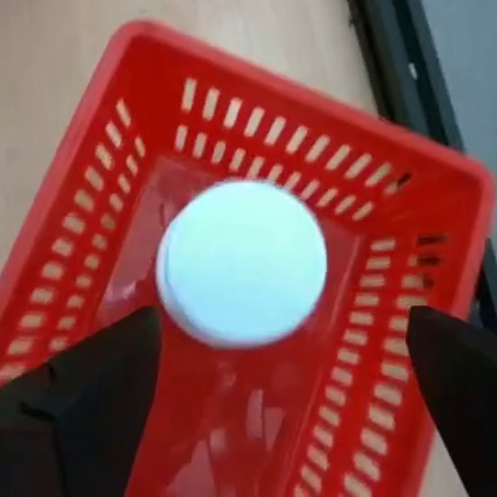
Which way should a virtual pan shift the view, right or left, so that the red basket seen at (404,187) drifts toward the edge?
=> left
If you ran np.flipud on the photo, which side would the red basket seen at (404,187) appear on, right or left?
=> right
